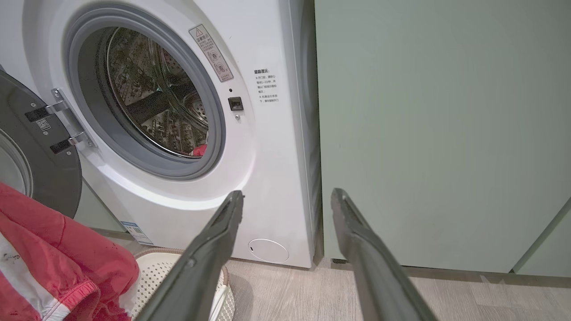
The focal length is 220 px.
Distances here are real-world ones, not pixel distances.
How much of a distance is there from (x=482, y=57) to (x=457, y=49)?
31 millimetres

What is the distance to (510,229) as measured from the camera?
0.388 m

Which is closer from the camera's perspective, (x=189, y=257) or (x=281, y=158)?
(x=189, y=257)

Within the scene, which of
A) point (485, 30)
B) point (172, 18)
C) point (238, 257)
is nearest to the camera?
point (485, 30)

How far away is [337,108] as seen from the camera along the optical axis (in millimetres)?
320

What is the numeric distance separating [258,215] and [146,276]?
36.2cm

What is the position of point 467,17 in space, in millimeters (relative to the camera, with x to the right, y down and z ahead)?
(204, -163, 230)

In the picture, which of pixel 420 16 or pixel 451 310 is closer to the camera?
pixel 420 16

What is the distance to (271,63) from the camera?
29.5cm

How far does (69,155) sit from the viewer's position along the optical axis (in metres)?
0.457

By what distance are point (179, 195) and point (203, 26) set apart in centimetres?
39.6

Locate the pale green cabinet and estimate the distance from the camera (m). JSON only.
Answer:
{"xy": [446, 134], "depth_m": 0.311}

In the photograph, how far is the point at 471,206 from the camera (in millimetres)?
374

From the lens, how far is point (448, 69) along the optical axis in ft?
0.865

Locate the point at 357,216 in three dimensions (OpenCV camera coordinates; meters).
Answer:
(0.028, 0.021, 0.084)

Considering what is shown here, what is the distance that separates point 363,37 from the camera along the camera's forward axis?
262mm

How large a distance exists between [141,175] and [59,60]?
278 millimetres

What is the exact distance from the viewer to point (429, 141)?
321mm
